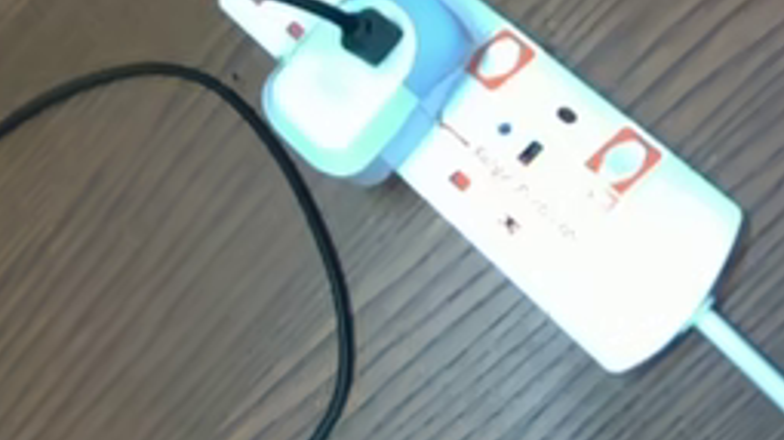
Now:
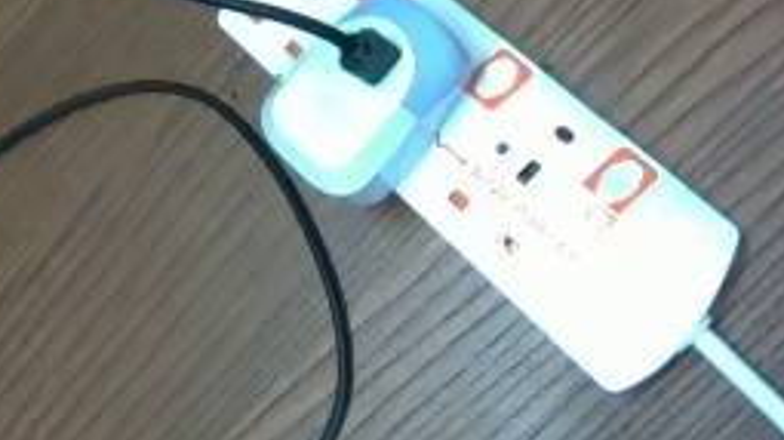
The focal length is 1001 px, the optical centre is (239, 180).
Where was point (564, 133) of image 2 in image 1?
[566, 114]
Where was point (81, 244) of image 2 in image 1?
[82, 227]
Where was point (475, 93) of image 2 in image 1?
[476, 74]
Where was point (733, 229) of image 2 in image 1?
[735, 209]
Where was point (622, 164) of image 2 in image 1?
[624, 145]
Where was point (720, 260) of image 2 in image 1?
[723, 240]
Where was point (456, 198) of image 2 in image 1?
[458, 179]
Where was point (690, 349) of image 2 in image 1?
[692, 330]
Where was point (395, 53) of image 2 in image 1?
[396, 33]
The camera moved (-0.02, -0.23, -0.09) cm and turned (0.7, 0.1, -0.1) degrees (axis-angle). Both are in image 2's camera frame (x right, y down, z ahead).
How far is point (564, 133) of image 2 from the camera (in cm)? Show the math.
In image 1: (566, 114)
Lens distortion: small
With the camera's turn undone = (566, 114) rotated by (-0.7, -0.1, 0.1) degrees = (564, 127)
Parallax in y = 127 - 133 = -6 px, too small to triangulate
Depth by eye ≈ 33.4 cm
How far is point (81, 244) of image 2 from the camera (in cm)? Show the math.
In image 1: (82, 227)
Lens distortion: small
With the camera's turn undone = (82, 227) rotated by (-0.7, -0.1, 0.1) degrees = (80, 239)
Parallax in y = 239 - 244 = -5 px, too small to triangulate
Depth by eye ≈ 43.4 cm
